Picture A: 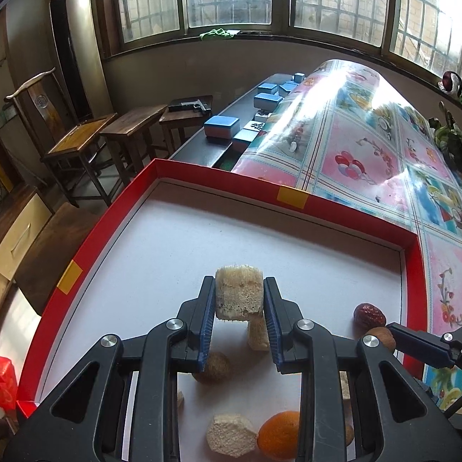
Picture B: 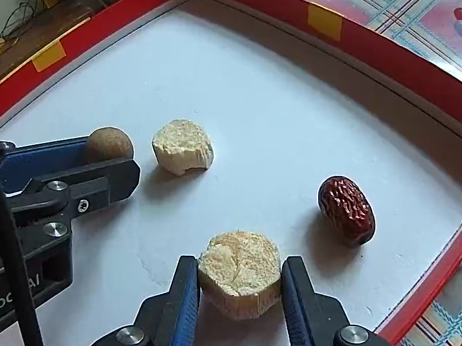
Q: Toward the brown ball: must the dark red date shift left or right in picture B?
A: Left.
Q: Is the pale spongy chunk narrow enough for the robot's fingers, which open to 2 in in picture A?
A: Yes.
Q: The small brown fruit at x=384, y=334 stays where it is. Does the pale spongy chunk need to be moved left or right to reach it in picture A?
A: Right.
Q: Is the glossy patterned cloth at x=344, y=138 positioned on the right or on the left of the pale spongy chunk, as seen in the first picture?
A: Right.
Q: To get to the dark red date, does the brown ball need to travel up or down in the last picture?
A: Down.
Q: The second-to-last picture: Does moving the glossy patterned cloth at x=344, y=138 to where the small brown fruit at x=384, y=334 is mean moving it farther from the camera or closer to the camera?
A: Closer.
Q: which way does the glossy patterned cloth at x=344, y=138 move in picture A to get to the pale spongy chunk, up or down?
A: Down.
